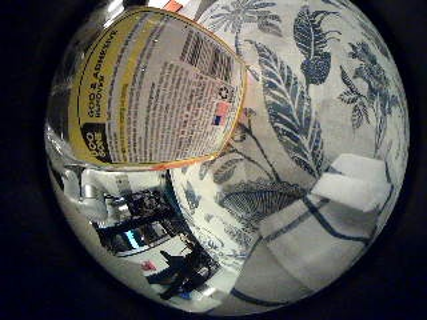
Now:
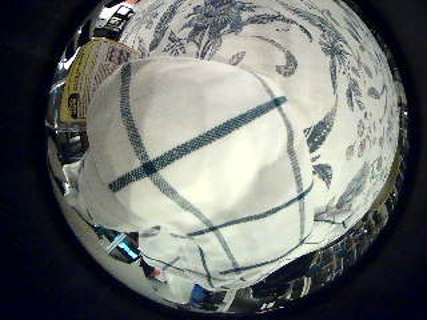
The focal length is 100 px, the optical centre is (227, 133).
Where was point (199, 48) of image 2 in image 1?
[374, 123]
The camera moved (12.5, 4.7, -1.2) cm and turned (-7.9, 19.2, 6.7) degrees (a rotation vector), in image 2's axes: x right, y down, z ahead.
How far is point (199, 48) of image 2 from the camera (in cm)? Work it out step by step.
Same point in image 1: (374, 123)
Lens distortion: too large to triangulate
Estimated depth ~ 6.7 cm
